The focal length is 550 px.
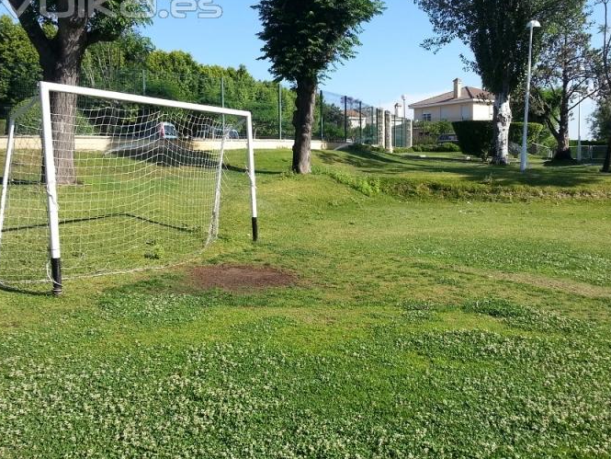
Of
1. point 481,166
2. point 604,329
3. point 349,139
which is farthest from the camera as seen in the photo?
point 349,139

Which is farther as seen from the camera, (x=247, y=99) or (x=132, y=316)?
(x=247, y=99)

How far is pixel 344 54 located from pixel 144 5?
5562mm

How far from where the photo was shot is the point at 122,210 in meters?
10.5

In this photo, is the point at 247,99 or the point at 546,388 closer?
the point at 546,388

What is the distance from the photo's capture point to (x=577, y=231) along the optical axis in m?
10.6

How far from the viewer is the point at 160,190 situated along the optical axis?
12146mm

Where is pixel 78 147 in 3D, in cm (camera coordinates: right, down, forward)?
(-513, -185, 1271)

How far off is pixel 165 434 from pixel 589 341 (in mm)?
3407

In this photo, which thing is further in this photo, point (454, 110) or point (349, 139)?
point (454, 110)

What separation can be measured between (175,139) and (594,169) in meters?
17.2

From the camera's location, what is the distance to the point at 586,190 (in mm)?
15567

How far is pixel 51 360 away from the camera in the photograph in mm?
4135

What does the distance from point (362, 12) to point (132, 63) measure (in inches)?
798

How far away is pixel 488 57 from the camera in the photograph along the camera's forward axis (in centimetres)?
2331

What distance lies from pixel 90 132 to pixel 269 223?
5.96 meters

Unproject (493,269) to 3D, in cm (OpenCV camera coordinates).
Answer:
(245, 53, 713)

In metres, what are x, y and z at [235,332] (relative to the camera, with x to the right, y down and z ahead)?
(-0.59, 0.87, 4.74)

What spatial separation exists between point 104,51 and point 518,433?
94.9 ft

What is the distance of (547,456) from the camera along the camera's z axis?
296 cm

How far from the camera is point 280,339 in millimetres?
4553

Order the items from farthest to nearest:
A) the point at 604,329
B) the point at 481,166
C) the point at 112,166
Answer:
1. the point at 481,166
2. the point at 112,166
3. the point at 604,329

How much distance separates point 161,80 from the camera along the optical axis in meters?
20.2
